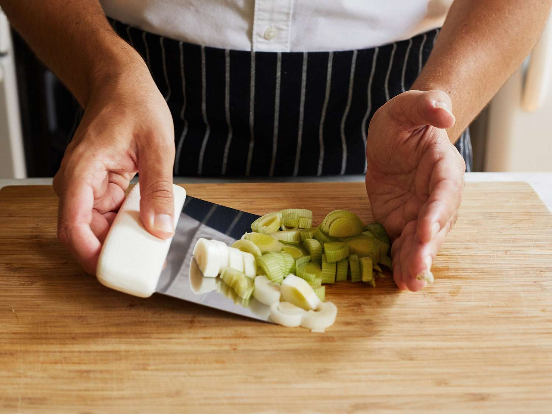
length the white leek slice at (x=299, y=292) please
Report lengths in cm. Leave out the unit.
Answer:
3.1
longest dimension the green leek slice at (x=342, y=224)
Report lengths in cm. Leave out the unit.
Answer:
3.5
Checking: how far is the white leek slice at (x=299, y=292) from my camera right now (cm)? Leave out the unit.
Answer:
63.1
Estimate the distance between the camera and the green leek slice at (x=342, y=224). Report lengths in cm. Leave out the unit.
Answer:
69.9
